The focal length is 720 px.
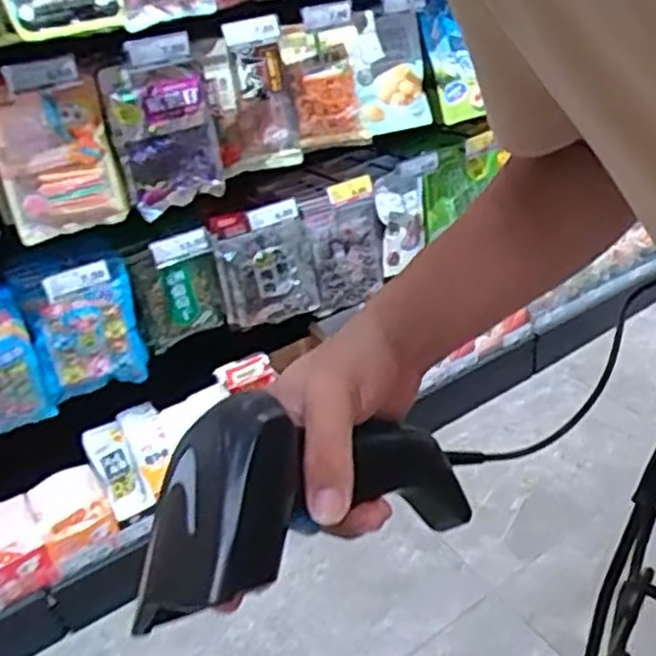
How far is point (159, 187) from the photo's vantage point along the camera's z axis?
4.109ft

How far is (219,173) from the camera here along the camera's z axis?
131.8cm

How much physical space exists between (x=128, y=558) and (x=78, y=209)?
2.304 feet

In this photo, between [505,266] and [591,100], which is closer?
[591,100]

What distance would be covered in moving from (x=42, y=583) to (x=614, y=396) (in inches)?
54.94

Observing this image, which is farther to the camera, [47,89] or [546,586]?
[546,586]

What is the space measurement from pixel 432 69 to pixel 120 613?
124.0cm

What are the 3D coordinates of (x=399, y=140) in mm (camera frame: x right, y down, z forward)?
(170, -449, 1683)

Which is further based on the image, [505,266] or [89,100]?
[89,100]

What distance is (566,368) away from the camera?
1.89m

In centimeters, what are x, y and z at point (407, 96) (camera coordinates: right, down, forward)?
(16.4, -47.8, 144.3)

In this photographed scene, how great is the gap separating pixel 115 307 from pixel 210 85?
443 mm

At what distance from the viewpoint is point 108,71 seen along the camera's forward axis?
3.770 ft

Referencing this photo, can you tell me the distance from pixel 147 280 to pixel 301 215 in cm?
31.9

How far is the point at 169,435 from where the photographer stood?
151.6 centimetres

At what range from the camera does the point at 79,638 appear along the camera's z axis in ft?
4.69

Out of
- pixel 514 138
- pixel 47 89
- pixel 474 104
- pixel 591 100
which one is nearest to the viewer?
pixel 591 100

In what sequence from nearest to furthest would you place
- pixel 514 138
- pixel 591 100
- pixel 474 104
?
pixel 591 100 → pixel 514 138 → pixel 474 104

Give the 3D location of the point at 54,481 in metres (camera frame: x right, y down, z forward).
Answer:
(-0.519, 0.291, 1.456)

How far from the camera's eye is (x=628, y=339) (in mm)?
2058

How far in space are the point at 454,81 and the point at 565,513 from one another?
94.6 cm

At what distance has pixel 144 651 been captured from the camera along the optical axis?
1.36 metres

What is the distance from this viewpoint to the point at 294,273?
58.54 inches
